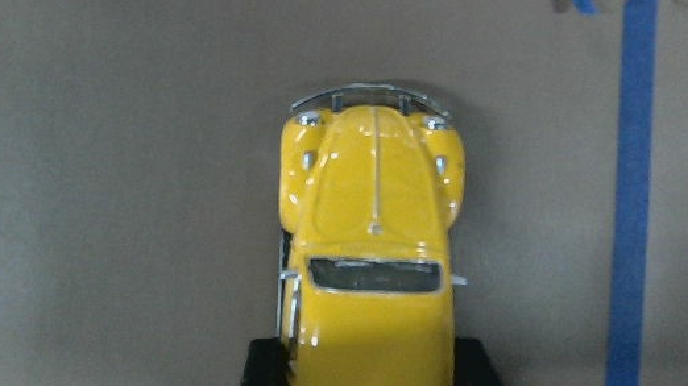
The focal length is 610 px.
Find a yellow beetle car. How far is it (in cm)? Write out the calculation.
Location: (371, 175)
Edge pixels: (281, 273), (451, 275)
Span in pixels = √((451 - 281)² + (275 - 273)²) = 170 px
Real span ≈ 4.0 cm
Depth = focal length × real span / span in pixels = 610 × 4.0 / 170 = 14.4 cm
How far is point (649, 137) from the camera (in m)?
0.182
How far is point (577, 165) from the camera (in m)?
0.182
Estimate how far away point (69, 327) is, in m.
0.178
